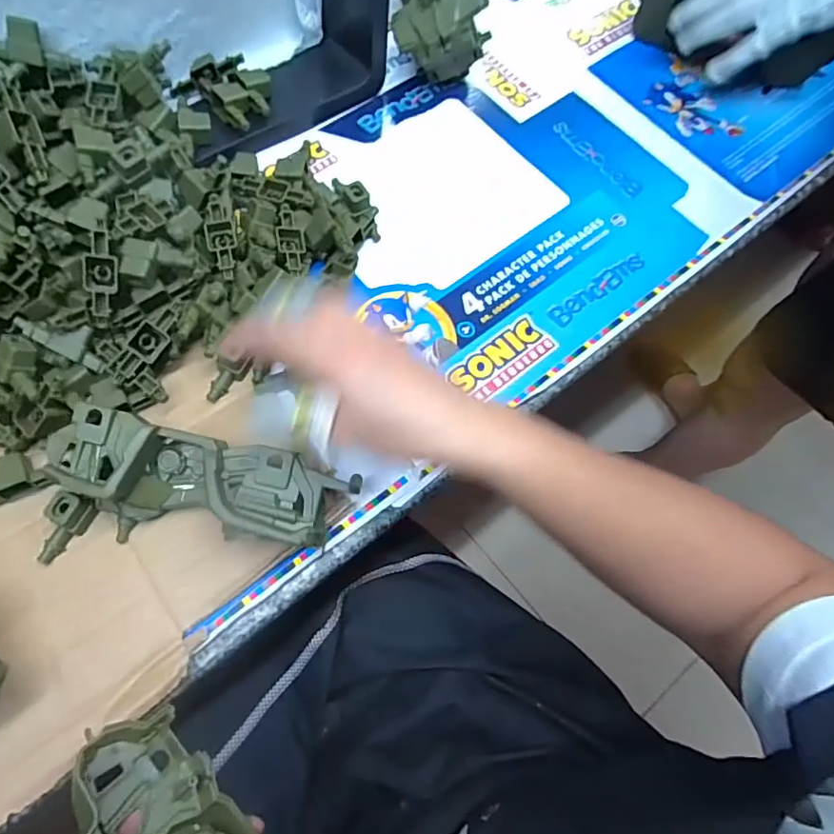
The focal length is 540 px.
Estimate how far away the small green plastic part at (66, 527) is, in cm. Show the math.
Edges: (84, 496), (40, 563)
Actual size: about 5.0 cm
Size in the image = sqrt((84 - 40)^2 + (563 - 496)^2) = 80 px
Distance = focal length * actual size / size in the image = 540 * 5.0 / 80 = 33.8 cm
